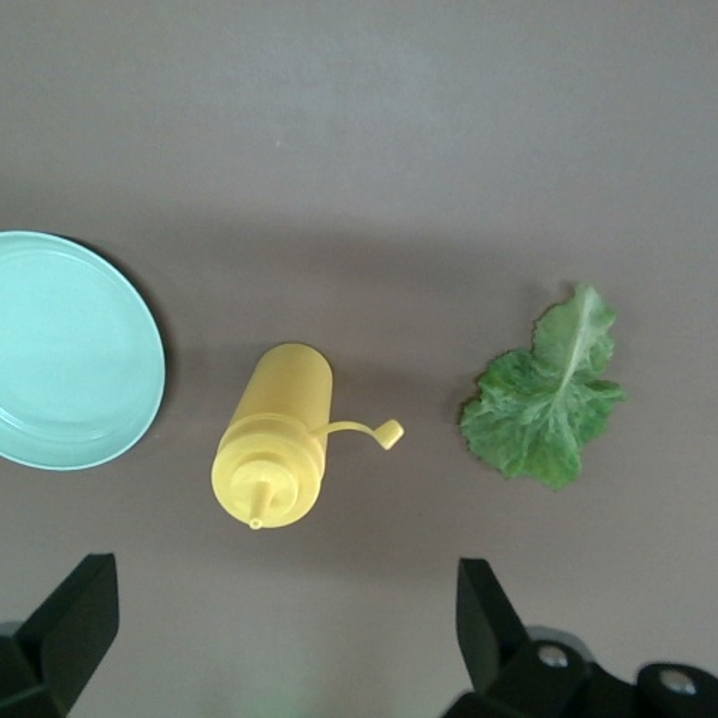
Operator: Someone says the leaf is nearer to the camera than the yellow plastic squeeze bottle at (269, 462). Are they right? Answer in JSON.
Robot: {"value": "no"}
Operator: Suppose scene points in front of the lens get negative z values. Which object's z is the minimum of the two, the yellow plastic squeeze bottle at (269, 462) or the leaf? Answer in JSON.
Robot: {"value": "the leaf"}
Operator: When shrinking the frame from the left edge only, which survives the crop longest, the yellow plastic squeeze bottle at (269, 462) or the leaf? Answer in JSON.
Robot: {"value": "the leaf"}
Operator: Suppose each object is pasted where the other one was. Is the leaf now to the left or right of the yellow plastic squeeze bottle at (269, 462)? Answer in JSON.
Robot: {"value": "left"}
